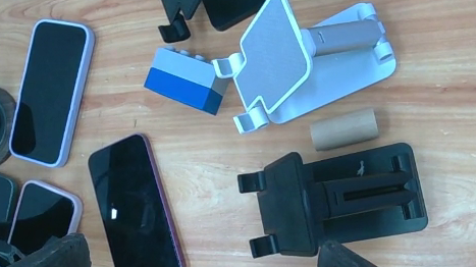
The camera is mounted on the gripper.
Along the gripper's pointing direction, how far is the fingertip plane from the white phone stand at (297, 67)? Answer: ~167 mm.
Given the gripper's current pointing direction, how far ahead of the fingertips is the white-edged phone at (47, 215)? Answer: ~194 mm.
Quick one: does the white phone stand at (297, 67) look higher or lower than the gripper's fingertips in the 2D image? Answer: Higher.
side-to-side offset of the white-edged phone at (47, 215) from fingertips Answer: Left: 176 mm.
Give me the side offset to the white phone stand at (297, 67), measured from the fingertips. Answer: Right: 57 mm.
